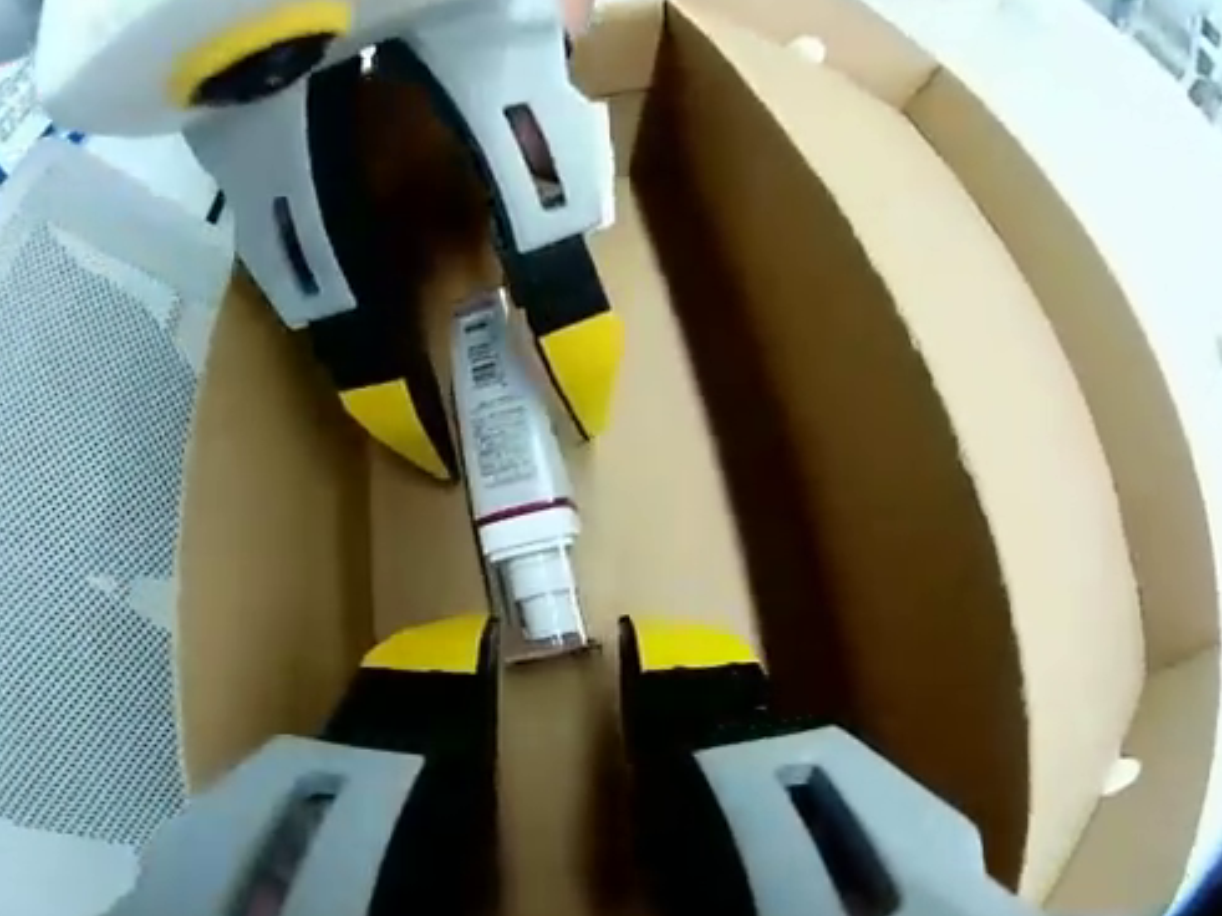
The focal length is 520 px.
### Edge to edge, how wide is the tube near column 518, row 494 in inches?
1.1in

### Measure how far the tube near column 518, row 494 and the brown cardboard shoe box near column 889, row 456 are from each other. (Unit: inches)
3.6in

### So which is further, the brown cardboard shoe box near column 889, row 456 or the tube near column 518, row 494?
The tube

